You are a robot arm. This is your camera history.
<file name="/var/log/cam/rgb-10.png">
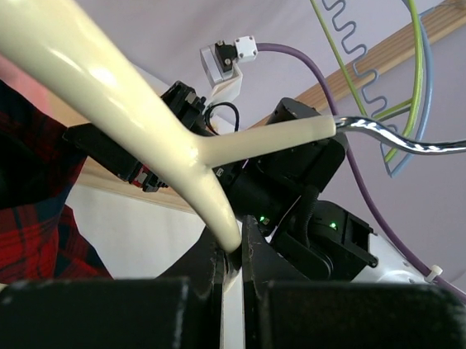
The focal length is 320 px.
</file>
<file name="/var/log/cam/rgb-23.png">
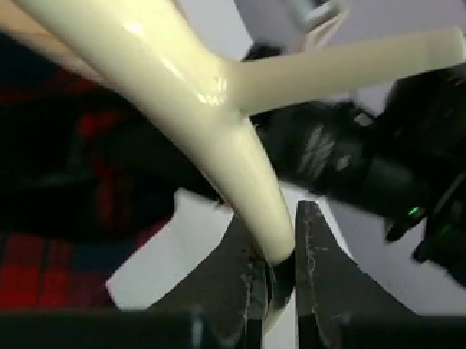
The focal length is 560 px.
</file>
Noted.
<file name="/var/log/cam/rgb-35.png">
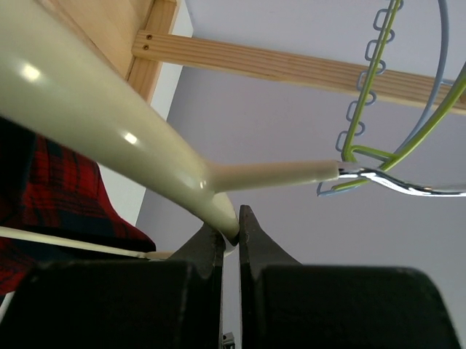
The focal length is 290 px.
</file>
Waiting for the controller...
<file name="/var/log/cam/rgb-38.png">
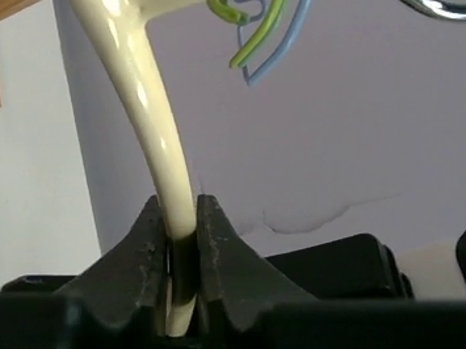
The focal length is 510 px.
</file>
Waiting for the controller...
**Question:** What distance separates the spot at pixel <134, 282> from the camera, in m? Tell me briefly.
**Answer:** The depth is 0.09 metres.

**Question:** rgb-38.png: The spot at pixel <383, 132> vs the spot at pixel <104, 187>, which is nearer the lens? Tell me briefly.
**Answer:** The spot at pixel <383, 132> sits closer.

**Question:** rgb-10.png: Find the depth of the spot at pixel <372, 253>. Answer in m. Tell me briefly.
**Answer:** The depth is 0.28 metres.

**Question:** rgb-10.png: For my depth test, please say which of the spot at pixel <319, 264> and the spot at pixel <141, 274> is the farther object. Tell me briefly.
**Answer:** Farther: the spot at pixel <141, 274>

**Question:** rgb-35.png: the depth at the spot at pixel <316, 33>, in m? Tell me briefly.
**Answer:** 0.70 metres or so.

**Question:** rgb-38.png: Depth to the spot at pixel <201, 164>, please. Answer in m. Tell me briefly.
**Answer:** Roughly 0.82 metres from the viewpoint.

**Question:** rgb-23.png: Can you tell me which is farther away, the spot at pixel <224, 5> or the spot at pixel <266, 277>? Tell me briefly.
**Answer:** I think the spot at pixel <224, 5>.

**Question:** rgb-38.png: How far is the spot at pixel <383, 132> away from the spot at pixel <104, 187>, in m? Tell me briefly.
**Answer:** Roughly 0.45 metres.

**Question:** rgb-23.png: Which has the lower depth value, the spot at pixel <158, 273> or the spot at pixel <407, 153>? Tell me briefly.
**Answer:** The spot at pixel <407, 153> is the nearer one.

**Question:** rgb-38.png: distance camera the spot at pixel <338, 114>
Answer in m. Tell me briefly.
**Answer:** About 0.75 metres from the camera.

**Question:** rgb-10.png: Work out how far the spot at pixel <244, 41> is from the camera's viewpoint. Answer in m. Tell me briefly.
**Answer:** 0.29 metres, roughly.

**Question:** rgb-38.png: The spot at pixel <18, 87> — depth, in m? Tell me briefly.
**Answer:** That's 0.71 metres.

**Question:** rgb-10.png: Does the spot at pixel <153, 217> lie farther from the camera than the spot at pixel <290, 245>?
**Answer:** yep

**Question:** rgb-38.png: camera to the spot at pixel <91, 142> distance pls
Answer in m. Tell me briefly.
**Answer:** 0.86 metres.

